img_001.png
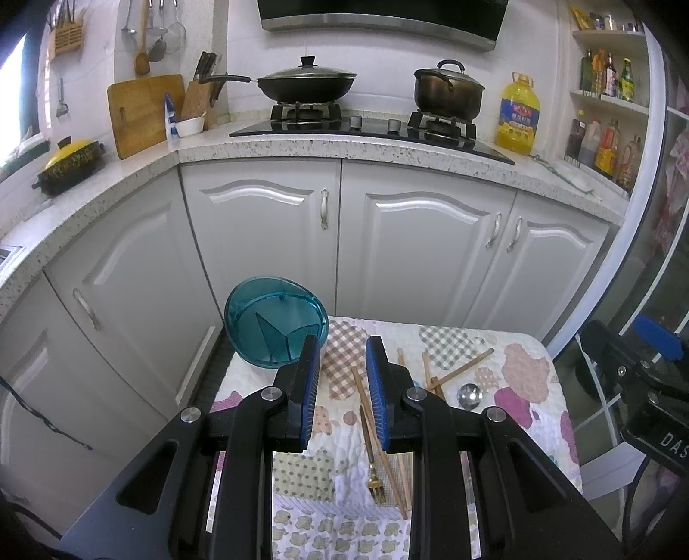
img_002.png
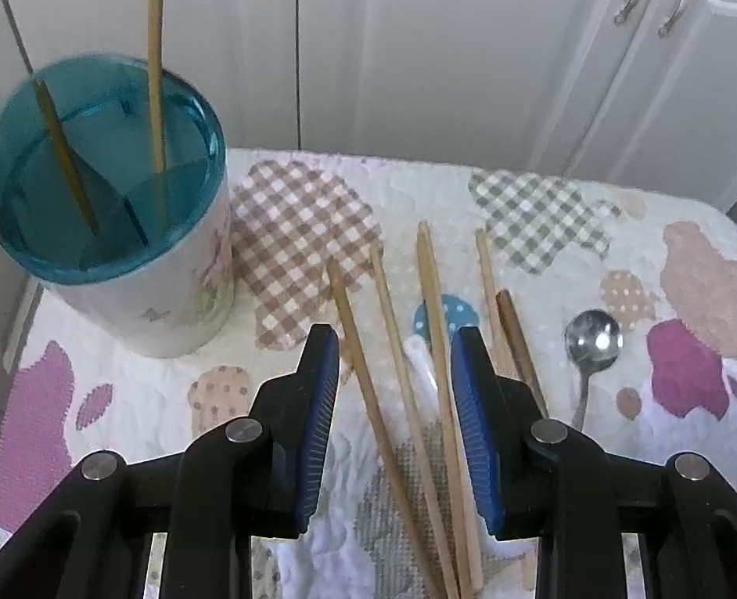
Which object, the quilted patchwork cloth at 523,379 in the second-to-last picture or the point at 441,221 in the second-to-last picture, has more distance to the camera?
The point at 441,221 in the second-to-last picture.
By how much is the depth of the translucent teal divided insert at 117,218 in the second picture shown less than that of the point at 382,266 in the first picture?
506 mm.
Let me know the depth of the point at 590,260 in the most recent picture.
About 331 mm.
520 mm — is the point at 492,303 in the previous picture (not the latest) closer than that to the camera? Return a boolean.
False
